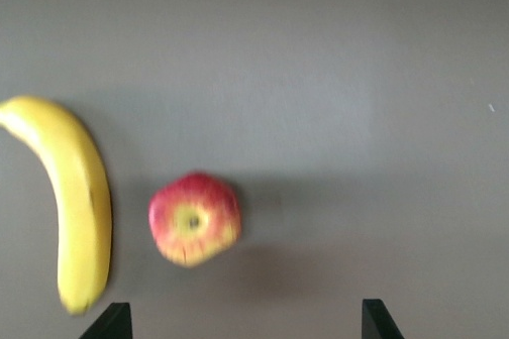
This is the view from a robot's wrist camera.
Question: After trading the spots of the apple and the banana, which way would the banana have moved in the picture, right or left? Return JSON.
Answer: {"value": "right"}

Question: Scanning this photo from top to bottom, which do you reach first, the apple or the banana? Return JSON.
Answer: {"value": "the banana"}

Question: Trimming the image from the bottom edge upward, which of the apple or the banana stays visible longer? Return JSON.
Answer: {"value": "the banana"}

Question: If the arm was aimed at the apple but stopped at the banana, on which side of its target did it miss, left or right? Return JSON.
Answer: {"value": "left"}

